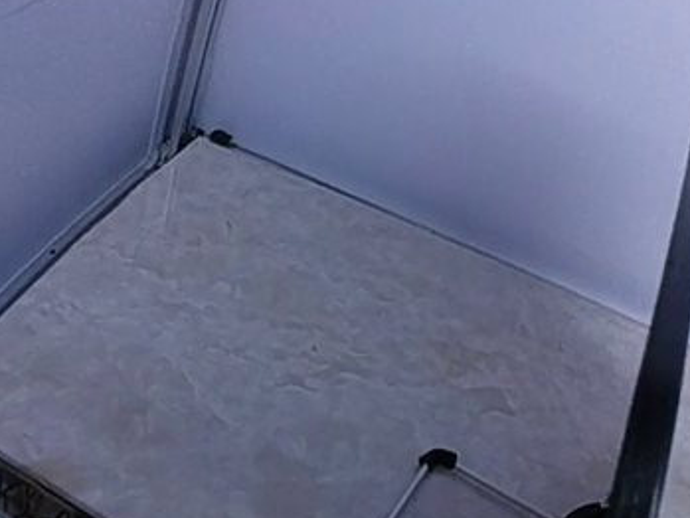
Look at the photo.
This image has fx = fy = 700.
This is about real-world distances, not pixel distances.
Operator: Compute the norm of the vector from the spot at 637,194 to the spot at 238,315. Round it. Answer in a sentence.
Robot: My estimate is 39cm.
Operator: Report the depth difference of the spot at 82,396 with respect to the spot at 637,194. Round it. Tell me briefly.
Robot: -23cm, approximately.
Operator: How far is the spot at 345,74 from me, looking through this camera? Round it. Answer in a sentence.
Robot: The camera is 65cm from the spot at 345,74.
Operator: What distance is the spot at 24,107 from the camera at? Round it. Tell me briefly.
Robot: Maybe 44cm.
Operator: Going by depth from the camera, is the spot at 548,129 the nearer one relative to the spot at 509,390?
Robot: no
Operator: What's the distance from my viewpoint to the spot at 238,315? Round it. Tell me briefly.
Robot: About 49cm.
